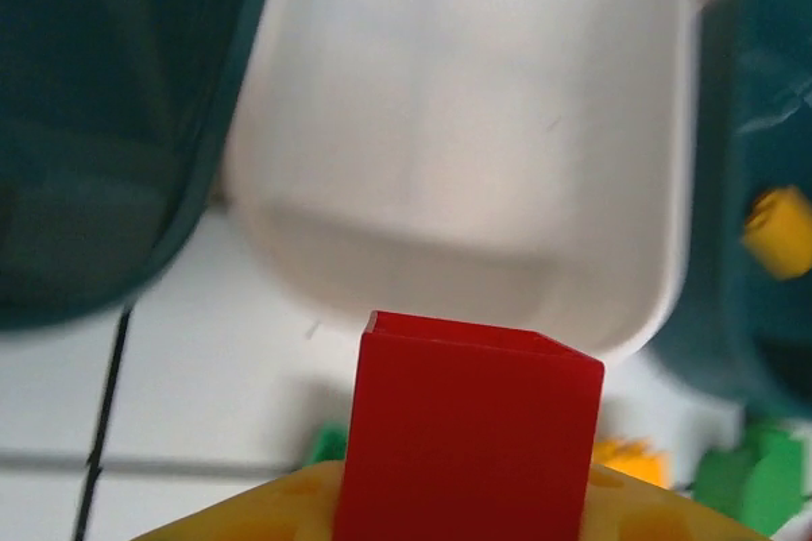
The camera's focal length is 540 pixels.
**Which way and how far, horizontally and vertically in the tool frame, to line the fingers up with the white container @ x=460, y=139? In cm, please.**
The in-plane displacement from the gripper axis to the white container @ x=460, y=139 amounts to 1.2 cm to the right and 2.6 cm up.

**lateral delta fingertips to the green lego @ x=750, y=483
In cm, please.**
To line the gripper up with the green lego @ x=750, y=483, it needs to move 14.6 cm to the right.

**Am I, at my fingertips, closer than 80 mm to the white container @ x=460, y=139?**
no

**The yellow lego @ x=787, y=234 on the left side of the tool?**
no

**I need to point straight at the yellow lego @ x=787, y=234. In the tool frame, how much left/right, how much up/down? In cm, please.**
The alignment correction needed for the yellow lego @ x=787, y=234 in the tool frame is 19.7 cm to the right and 2.9 cm down.

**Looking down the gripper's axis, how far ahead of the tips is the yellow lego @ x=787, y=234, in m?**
In the gripper's forward direction, the gap from the tips to the yellow lego @ x=787, y=234 measures 0.212 m.

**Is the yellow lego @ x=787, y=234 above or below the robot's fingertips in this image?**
The yellow lego @ x=787, y=234 appears above the robot's fingertips in the image.

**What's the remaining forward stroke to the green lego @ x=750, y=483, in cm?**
The fingertips would draw level with the green lego @ x=750, y=483 after a forward move of 11.1 cm.

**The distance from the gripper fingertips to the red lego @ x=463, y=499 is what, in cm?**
The distance from the fingertips to the red lego @ x=463, y=499 is 3.6 cm.

